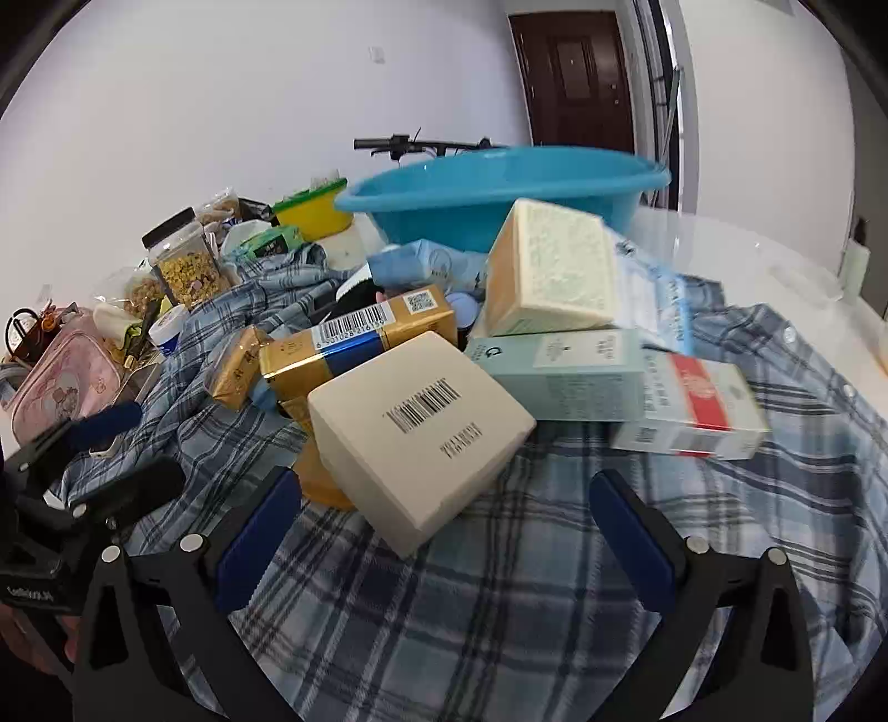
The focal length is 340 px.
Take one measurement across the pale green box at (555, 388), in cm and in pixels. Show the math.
Actual span ~ 3.7 cm
Endpoints: (555, 332), (555, 420)
Apparent span = 420 - 332 = 88 px
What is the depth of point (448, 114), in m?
1.53
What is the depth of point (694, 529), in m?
0.10
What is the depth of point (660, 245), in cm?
32.1
